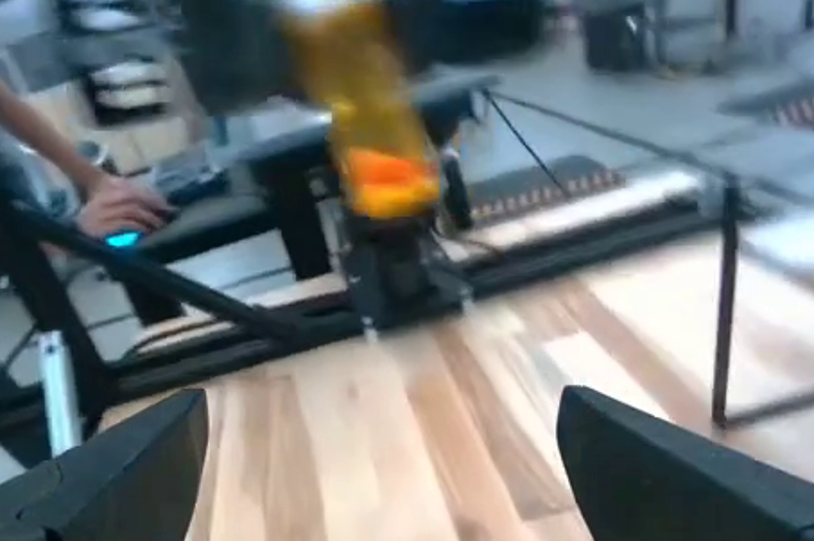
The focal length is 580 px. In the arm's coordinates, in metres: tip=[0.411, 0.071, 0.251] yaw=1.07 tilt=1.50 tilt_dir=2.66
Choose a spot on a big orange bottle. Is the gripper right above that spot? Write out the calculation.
Big orange bottle: pixel (346, 52)
Going straight down, the gripper lands: below the image
Error right in the image ≈ 0.011 m
Error up in the image ≈ 0.077 m
Image right, in the arm's axes = (cos(yaw), sin(yaw)) = (cos(1.07), sin(1.07)) = (0.480, 0.877)
Image up, in the arm's axes = (-sin(yaw), cos(yaw)) = (-0.877, 0.480)
Move = error right × image right + error up × image up = 0.011 × (0.480, 0.877) + 0.077 × (-0.877, 0.480) = (-0.062, 0.047) m
Target = tip + move = (0.411, 0.071) + (-0.062, 0.047) = (0.349, 0.118) m
Distance to move = √((-0.062)² + 0.047²) = 0.078 m
Lined up (within 0.02 m)? 0.078 ≥ 0.02, so no
